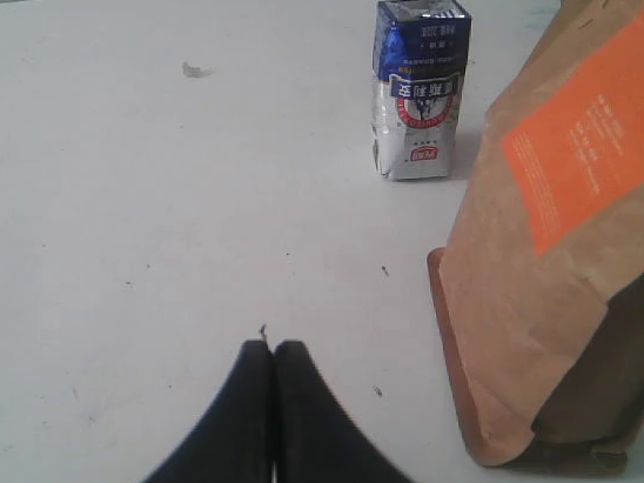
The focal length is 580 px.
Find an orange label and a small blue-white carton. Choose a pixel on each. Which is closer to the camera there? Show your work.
Orange label: at (578, 160), depth ≈ 18.7 cm
Small blue-white carton: at (420, 89), depth ≈ 33.1 cm
Compare the depths: 18.7 < 33.1
Closer to the camera: orange label
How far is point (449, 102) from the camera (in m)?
0.338
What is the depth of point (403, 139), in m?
0.351
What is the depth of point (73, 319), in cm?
29.6
